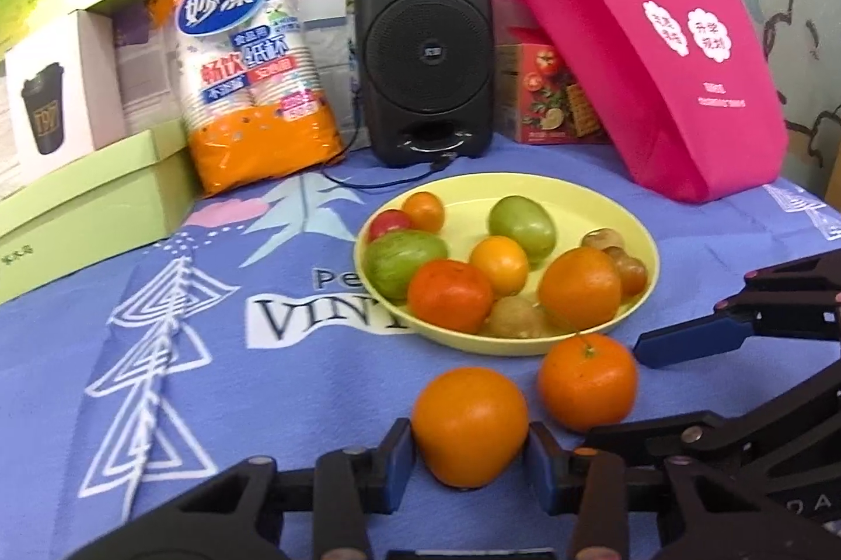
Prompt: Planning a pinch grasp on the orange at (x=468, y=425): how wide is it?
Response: 42 mm, roughly.

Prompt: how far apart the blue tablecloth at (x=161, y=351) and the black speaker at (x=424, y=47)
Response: Somewhere around 314 mm.

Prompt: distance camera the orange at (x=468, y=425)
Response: I'd estimate 133 mm.

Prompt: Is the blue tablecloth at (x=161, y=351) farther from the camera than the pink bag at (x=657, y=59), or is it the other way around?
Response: The pink bag lies farther out.

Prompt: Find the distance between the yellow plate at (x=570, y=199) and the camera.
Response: The depth is 309 mm.

